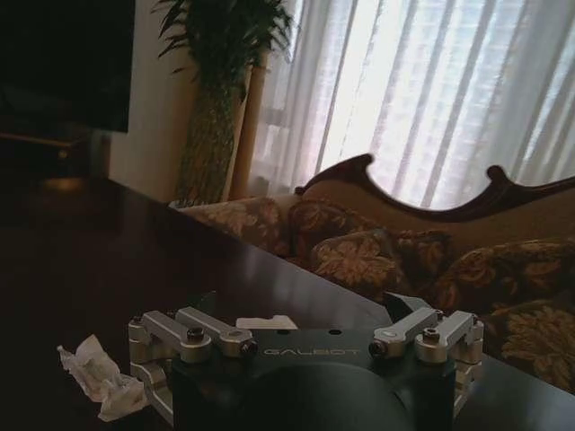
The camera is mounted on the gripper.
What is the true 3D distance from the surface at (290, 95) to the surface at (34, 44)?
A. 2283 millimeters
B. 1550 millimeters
B
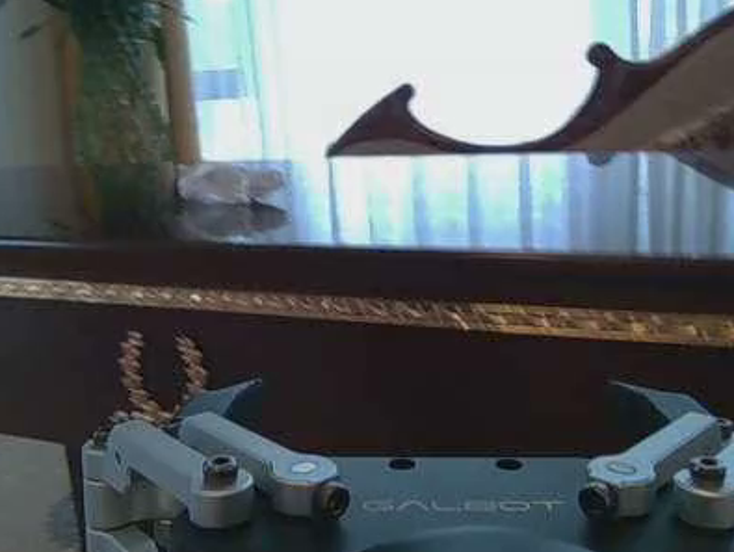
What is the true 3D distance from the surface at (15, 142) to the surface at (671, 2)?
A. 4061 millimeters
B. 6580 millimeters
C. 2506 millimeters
C
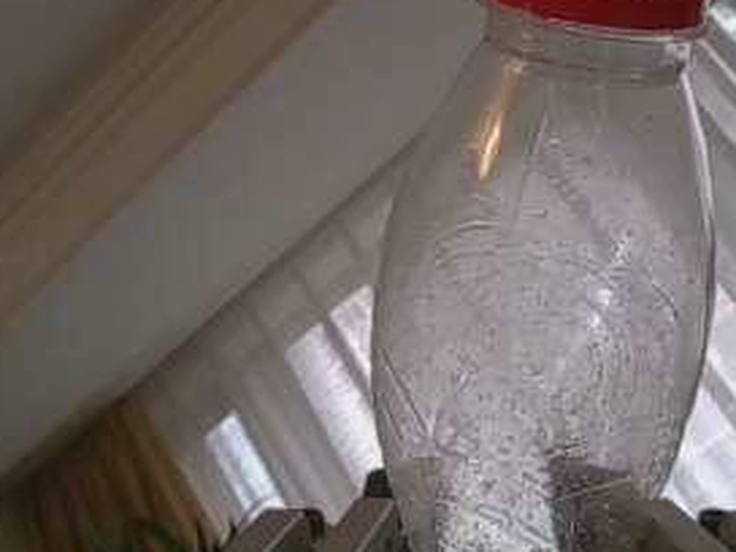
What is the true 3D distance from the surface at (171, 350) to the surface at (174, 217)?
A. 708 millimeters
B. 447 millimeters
A
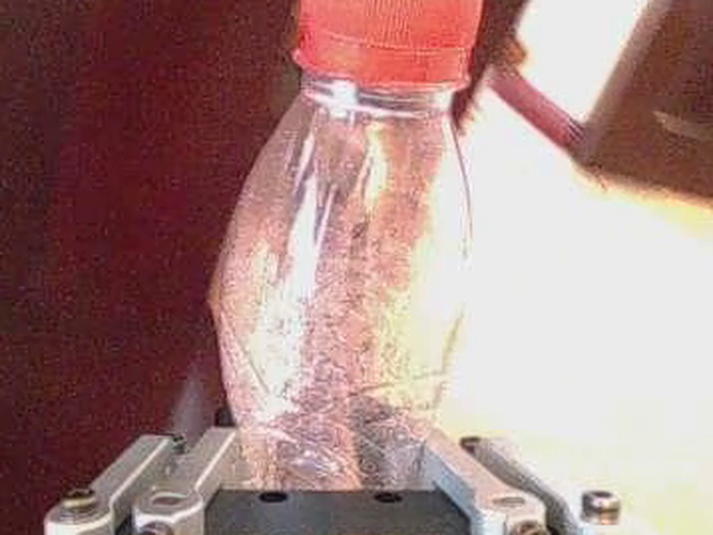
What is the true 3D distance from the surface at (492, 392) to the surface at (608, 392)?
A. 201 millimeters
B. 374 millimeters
A
